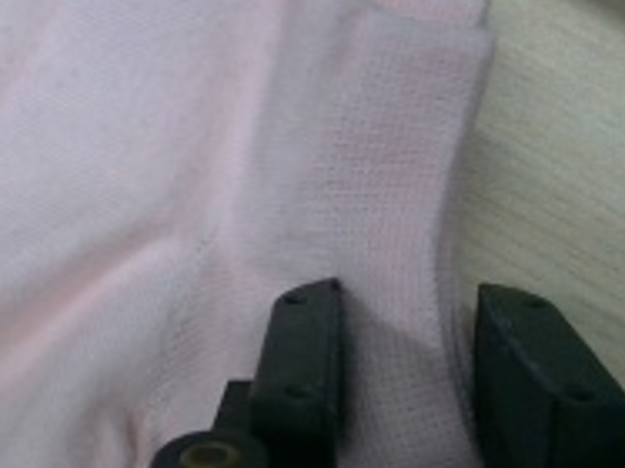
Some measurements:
The actual distance between the spot at 105,68 and the spot at 125,228 is close to 0.9 in.
Looking through the camera, the spot at 195,105 is about 4.1 in away.
The spot at 345,309 sits 3.8 in from the camera.
